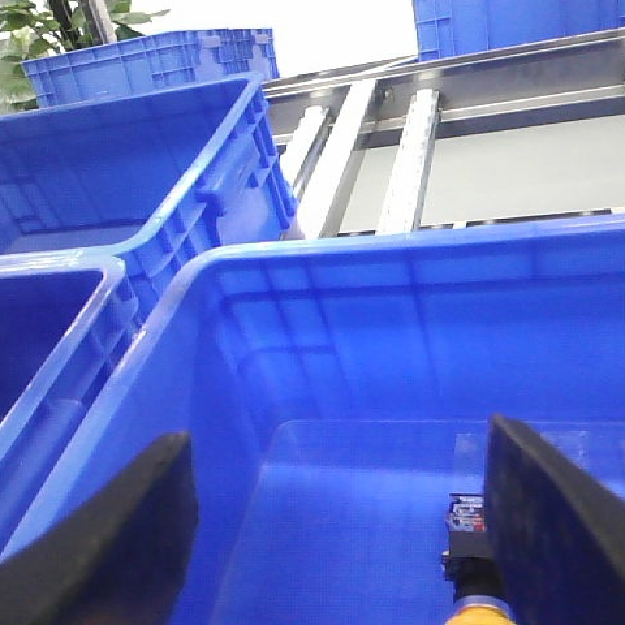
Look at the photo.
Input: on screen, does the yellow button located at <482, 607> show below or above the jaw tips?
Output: below
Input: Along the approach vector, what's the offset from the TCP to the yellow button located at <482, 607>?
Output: 16.2 centimeters
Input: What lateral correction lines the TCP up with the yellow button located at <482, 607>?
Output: right 7.8 centimeters
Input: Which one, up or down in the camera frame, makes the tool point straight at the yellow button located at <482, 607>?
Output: down
